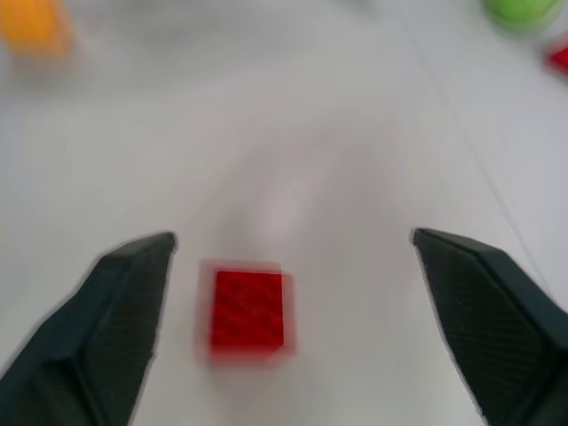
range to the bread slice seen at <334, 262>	Not in this picture
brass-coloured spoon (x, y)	Not found
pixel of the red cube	<248, 311>
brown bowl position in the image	Not in this picture
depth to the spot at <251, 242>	18.9 cm
